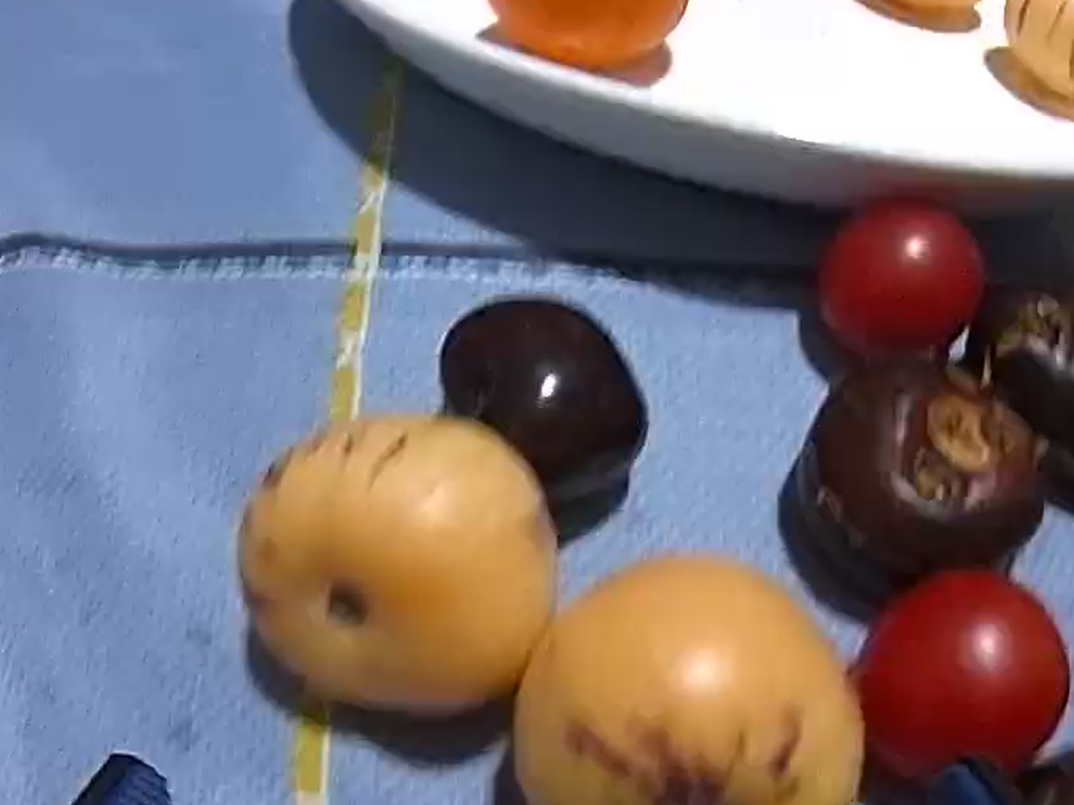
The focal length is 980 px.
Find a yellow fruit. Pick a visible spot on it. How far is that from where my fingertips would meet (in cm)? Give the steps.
Where the fingertips would meet: pixel (544, 757), depth ≈ 13.1 cm
Yellow fruit: pixel (685, 723), depth ≈ 9.6 cm
Forward = object depth - fingertip depth = 9.6 - 13.1 = -3.5 cm
Right of the fingertips ≈ 1.4 cm
Down from the fingertips ≈ -1.3 cm
Distance = √(forward² + right² + down²) = √((-3.5)² + 1.4² + (-1.3)²) = 4.0 cm
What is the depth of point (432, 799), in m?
0.128
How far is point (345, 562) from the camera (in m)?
0.111
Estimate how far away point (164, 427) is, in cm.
16.0
